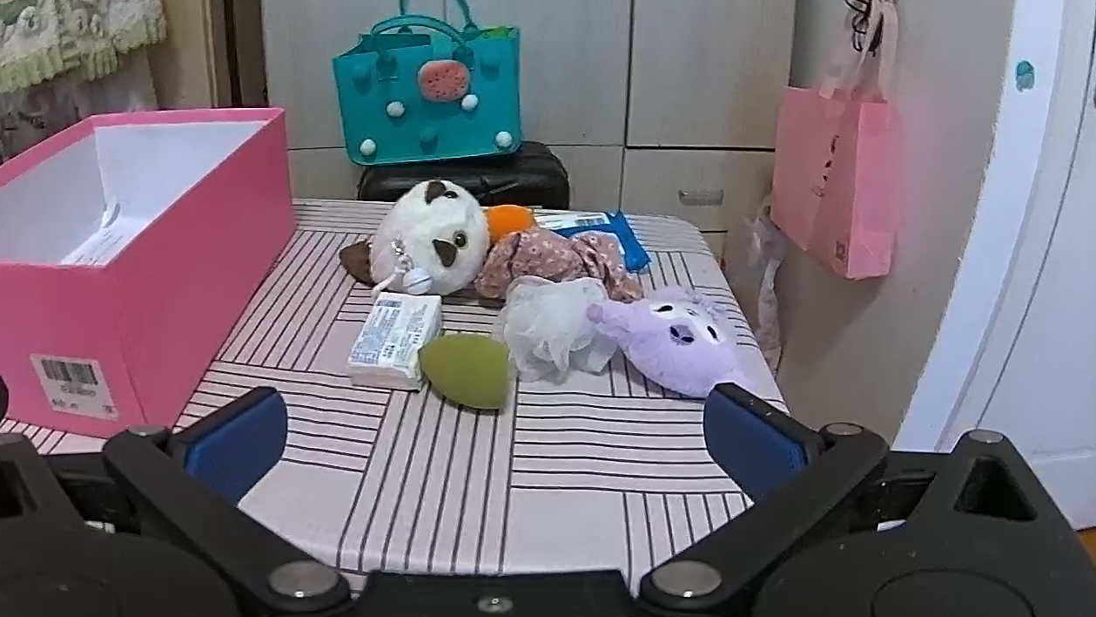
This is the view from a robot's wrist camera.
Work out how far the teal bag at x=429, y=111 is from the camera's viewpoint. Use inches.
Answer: 42.0 in
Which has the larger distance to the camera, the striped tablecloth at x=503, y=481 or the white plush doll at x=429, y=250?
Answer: the white plush doll
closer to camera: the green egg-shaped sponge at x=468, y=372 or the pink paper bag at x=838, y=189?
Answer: the green egg-shaped sponge
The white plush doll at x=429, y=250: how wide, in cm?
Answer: 8.0 cm
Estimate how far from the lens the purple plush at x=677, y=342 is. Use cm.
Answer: 35.5 cm
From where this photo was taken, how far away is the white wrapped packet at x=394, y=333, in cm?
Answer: 38.2 cm
